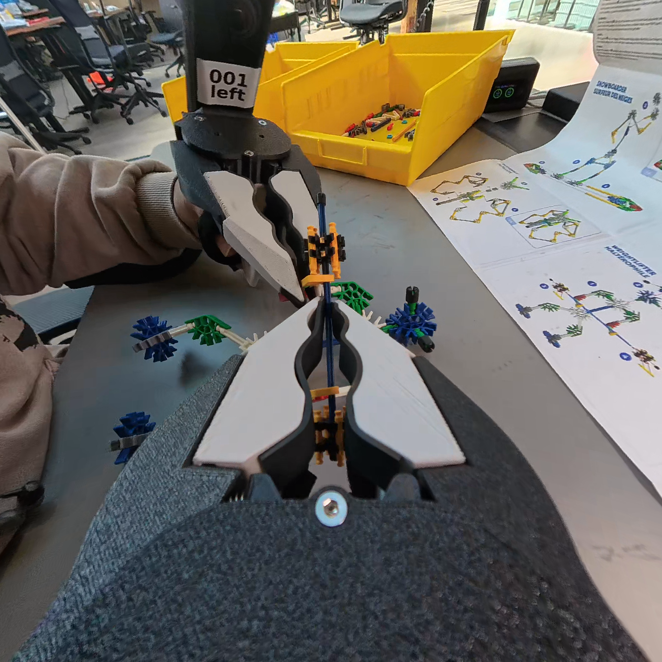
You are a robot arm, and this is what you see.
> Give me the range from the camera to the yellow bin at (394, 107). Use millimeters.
around 541 millimeters
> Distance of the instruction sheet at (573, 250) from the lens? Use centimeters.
around 26.7 centimeters
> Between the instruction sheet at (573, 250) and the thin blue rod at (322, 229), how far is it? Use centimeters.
around 26.8 centimeters
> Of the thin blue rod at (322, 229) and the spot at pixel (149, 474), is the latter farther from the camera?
no
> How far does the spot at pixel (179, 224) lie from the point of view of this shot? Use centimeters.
around 26.1 centimeters
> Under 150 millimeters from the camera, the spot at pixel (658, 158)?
no
